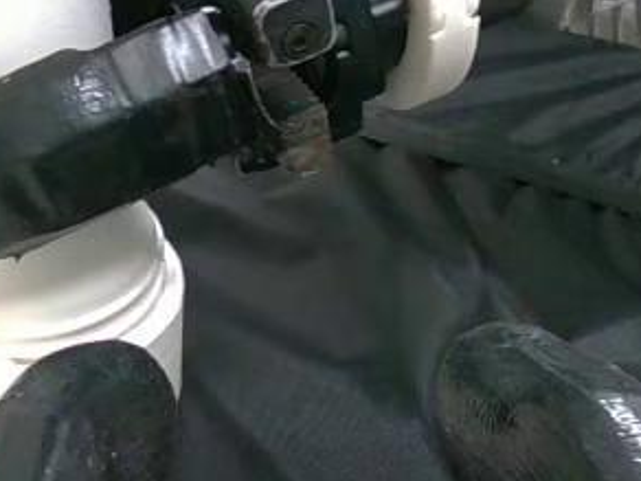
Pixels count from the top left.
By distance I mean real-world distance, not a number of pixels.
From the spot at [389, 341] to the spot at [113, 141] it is 121 mm.
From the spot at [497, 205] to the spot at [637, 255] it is 44 mm.
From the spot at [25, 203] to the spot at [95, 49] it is 25 mm.
